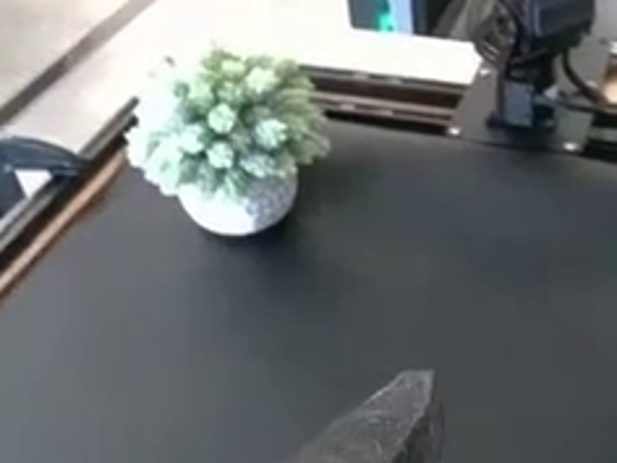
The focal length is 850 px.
Operator: From where the camera stands, is the surface at 257,221 or the surface at 163,440 closer?
Robot: the surface at 163,440
Operator: From where the camera stands, is the surface at 121,417 or the surface at 79,56 closer?
Robot: the surface at 121,417
Operator: From where the camera stands, is the surface at 202,61 or the surface at 573,372 closer?
Robot: the surface at 573,372
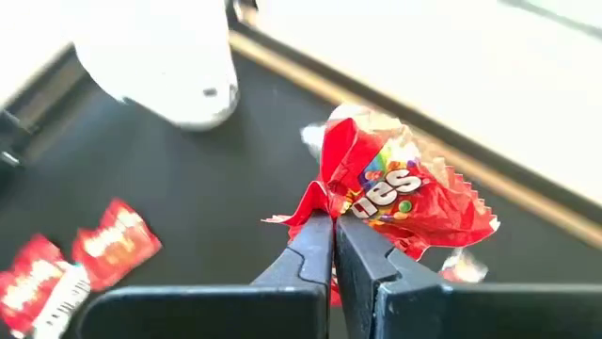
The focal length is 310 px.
Operator: From where the camera stands, is the surface at 293,278 or the surface at 161,69 closer?
Robot: the surface at 293,278
Operator: From where the camera stands, is the surface at 280,217 or the surface at 530,68 closer?
Robot: the surface at 280,217
Operator: From where the camera stands, is the surface at 167,91 or the surface at 440,51 closer?
Robot: the surface at 167,91
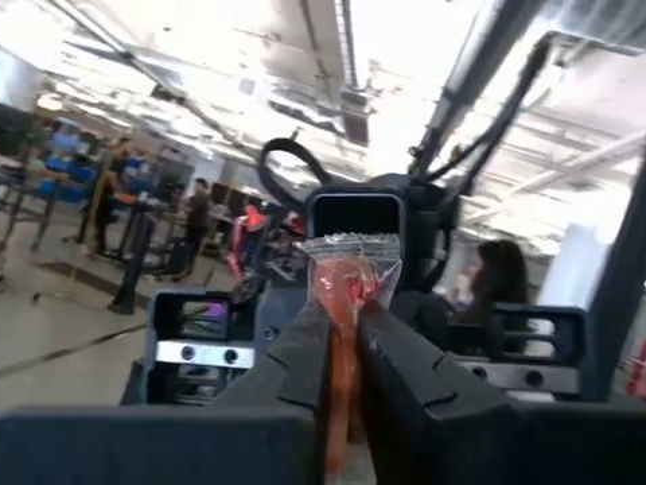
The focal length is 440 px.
Operator: From where the camera stands, is the surface at 611,88 or the surface at 555,349 closer?
Robot: the surface at 555,349
Operator: From where the camera stands, is the surface at 642,121 or the surface at 568,348 closer?
Robot: the surface at 568,348
Operator: From where the camera stands, is the surface at 630,112 or the surface at 123,337 closer?
Robot: the surface at 630,112
